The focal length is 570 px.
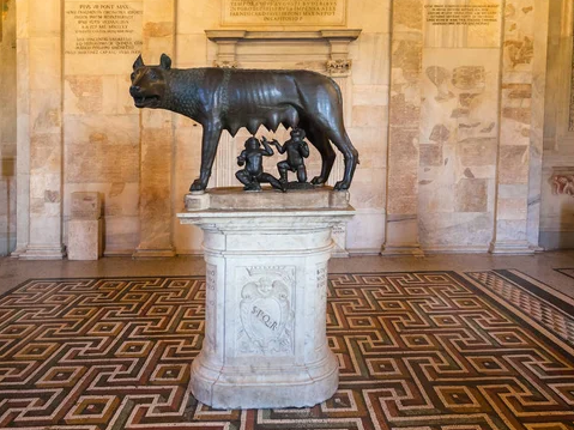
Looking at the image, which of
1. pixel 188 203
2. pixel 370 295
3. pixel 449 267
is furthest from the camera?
pixel 449 267

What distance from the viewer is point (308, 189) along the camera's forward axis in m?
3.82

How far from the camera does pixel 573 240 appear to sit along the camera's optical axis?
9490 mm

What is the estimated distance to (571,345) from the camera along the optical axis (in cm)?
478

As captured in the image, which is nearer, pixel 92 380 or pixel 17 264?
pixel 92 380

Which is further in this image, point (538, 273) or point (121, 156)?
point (121, 156)

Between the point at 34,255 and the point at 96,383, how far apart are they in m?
5.15

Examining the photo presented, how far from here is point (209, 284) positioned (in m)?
3.80

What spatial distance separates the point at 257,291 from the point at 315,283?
391 millimetres

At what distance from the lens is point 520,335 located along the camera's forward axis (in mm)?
5050

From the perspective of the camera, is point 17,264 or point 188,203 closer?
point 188,203

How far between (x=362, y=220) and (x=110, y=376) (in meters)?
5.36

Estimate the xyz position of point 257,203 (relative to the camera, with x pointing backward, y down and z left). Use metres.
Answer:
(-3.68, -0.08, 0.19)

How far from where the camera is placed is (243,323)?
3709 mm

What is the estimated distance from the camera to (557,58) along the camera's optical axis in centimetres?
951

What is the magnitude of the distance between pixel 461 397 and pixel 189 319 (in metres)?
2.76

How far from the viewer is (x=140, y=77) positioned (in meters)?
3.68

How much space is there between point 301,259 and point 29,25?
23.1 feet

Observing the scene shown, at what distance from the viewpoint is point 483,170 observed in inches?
350

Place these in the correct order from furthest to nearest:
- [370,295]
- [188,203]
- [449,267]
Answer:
[449,267] → [370,295] → [188,203]

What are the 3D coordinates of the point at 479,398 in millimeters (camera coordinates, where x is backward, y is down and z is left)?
(-3809, 1249, -1314)

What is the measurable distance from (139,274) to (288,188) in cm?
415

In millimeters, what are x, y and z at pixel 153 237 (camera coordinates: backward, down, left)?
(-8684, 349, 2028)
